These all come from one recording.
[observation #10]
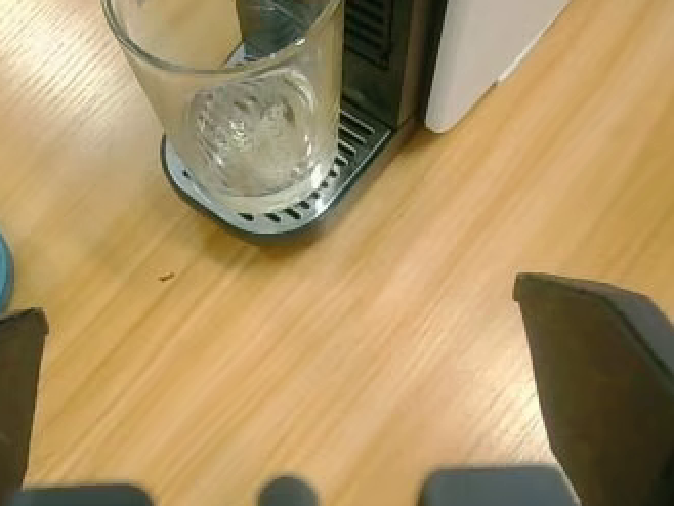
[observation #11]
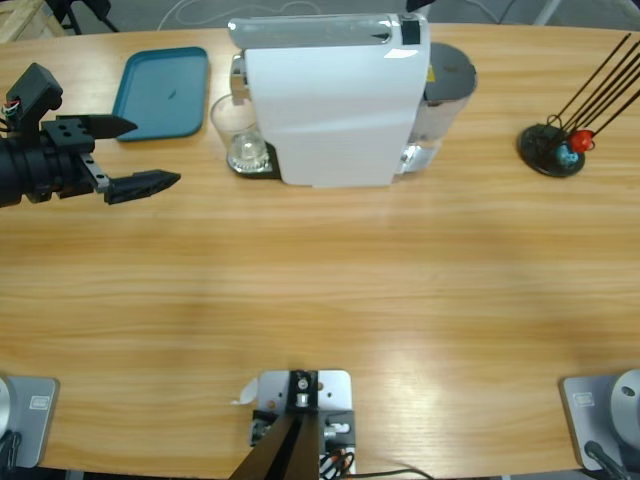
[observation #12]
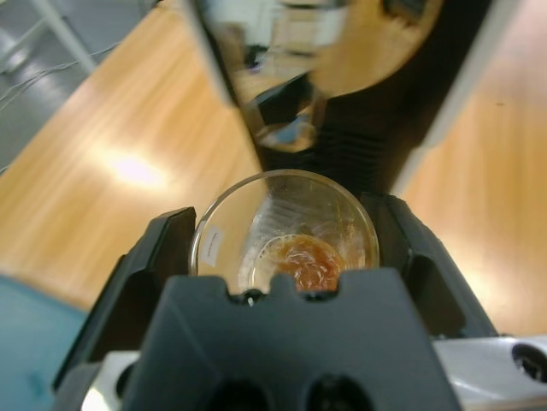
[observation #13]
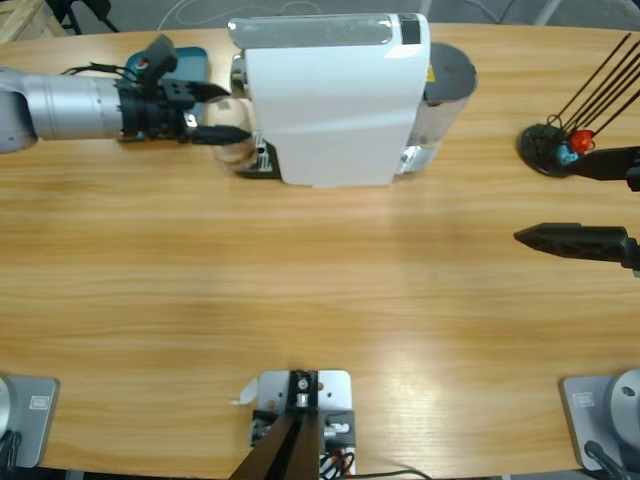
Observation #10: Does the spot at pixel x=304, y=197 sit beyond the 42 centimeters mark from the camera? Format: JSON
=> {"estimate": false}
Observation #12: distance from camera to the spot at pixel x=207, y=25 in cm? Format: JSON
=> {"estimate_cm": 8.4}
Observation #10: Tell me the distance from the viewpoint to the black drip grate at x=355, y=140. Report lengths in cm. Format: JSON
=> {"estimate_cm": 26.7}
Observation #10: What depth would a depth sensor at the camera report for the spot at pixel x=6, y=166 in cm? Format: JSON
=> {"estimate_cm": 29.4}
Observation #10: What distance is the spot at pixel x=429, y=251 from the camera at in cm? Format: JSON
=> {"estimate_cm": 27.2}
